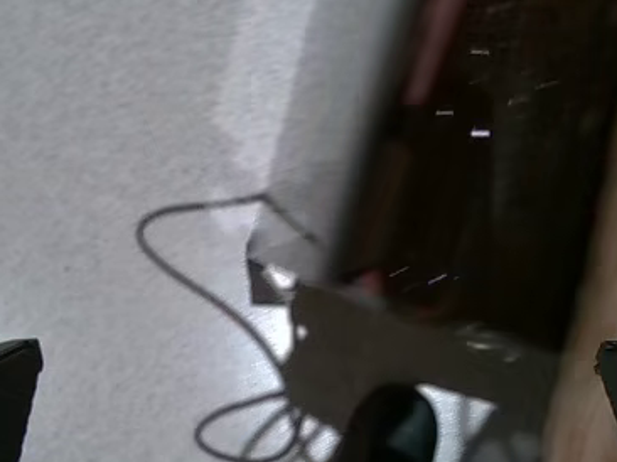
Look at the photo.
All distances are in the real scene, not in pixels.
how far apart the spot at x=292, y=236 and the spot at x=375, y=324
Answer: 88 mm
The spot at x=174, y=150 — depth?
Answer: 495 mm
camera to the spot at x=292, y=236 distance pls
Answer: 492 mm
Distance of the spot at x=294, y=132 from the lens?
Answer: 493 mm
